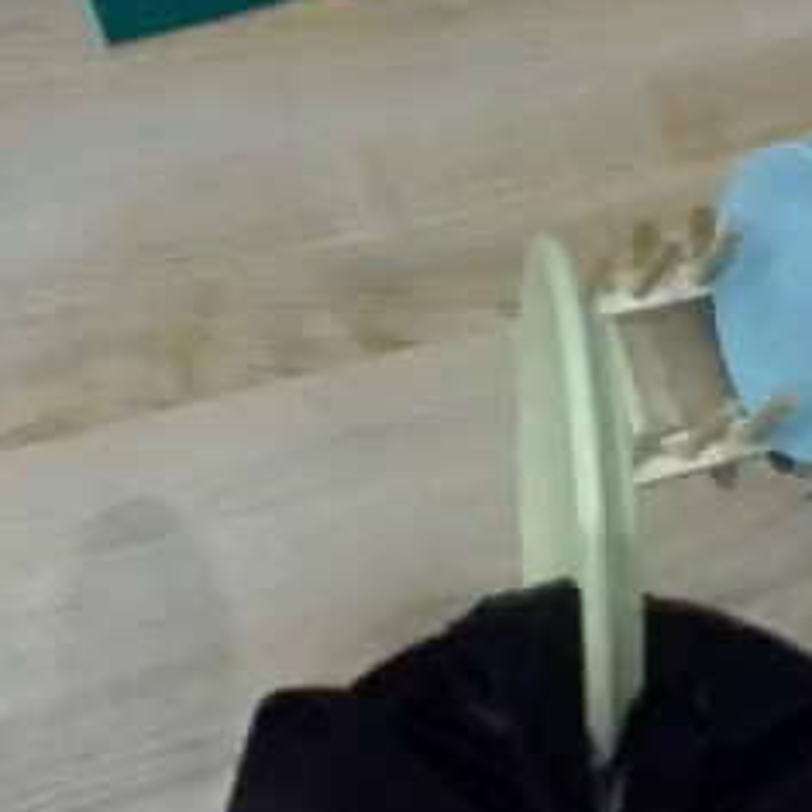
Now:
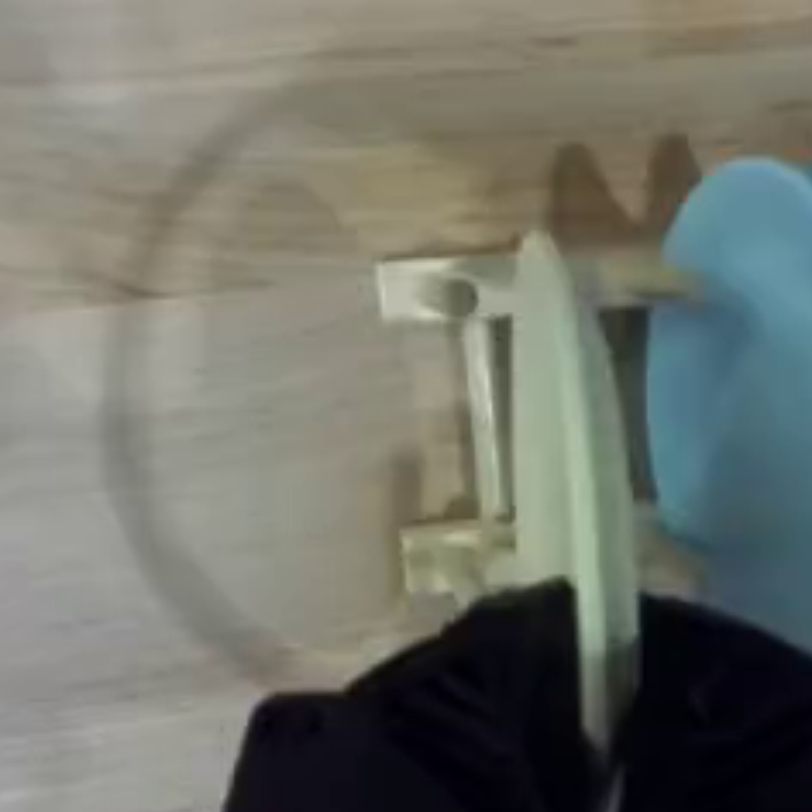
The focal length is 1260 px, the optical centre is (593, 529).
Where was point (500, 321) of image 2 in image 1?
[621, 323]
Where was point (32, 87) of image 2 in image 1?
[326, 238]
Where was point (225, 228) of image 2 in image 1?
[446, 299]
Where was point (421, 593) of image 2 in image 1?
hidden
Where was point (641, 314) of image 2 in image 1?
[707, 303]
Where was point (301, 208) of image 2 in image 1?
[488, 281]
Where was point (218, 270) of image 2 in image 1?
[445, 323]
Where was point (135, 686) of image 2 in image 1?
[431, 593]
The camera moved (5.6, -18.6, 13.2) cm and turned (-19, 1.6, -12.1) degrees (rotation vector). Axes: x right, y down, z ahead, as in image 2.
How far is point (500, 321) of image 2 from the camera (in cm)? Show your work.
Same point in image 1: (621, 323)
Lens distortion: small
Without the rotation = (621, 323) rotated by (19, -1.6, 12.1) degrees = (682, -137)
Parallax in y = -137 - 321 = -458 px
Pixels from centre = -137 - 529 = -666 px
Depth = (focal length * move down - pixels from centre * move ahead) / parallax = (1260 * (-18.6) - (-666) * 13.2) / (-458) = (-23436 - (-8791.2)) / (-458) = -14644.8 / (-458) = 32.0 cm
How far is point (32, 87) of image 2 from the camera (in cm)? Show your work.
Same point in image 1: (326, 238)
Lens distortion: small
Without the rotation = (326, 238) rotated by (19, -1.6, 12.1) degrees = (371, -325)
Parallax in y = -325 - 87 = -412 px
Pixels from centre = -325 - 529 = -854 px
Depth = (focal length * move down - pixels from centre * move ahead) / parallax = (1260 * (-18.6) - (-854) * 13.2) / (-412) = (-23436 - (-11272.8)) / (-412) = -12163.2 / (-412) = 29.5 cm
